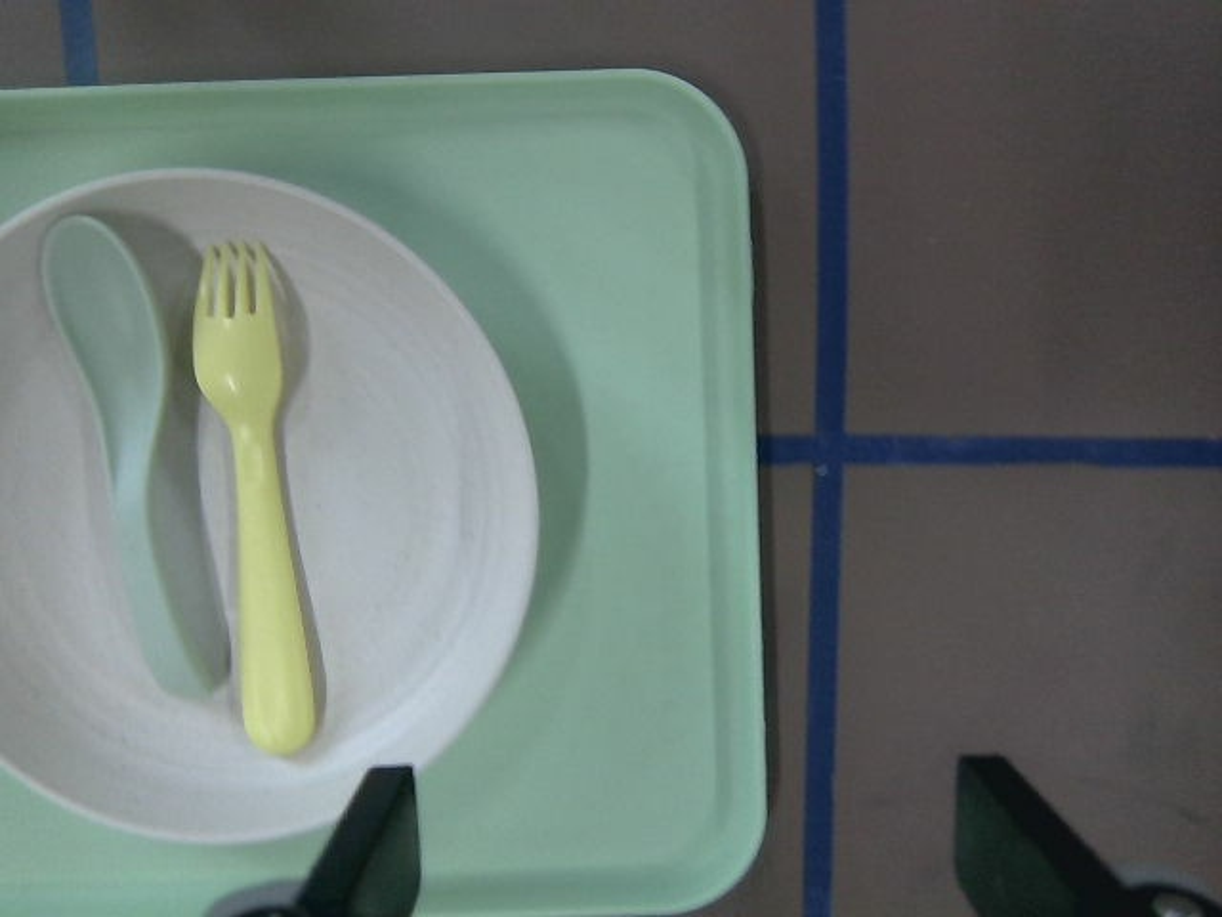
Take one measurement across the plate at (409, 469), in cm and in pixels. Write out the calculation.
Real size: about 20.2 cm
Edge pixels: (269, 178), (269, 837)
Apparent size = 837 - 178 = 659 px
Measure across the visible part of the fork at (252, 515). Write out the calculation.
Real size: about 16.1 cm
Edge pixels: (228, 243), (273, 753)
Apparent size = sqrt((273 - 228)^2 + (753 - 243)^2) = 512 px
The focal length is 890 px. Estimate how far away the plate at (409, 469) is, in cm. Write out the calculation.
Depth = focal length * real size / apparent size = 890 * 20.2 / 659 = 27.3 cm
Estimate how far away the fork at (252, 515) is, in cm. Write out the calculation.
Depth = focal length * real size / apparent size = 890 * 16.1 / 512 = 28.0 cm
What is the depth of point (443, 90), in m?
0.271
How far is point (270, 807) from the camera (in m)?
0.291
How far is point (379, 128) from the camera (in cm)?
27.5
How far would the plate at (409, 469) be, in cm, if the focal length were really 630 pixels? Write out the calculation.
Depth = focal length * real size / apparent size = 630 * 20.2 / 659 = 19.3 cm
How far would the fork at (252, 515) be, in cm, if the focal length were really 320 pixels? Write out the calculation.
Depth = focal length * real size / apparent size = 320 * 16.1 / 512 = 10.1 cm
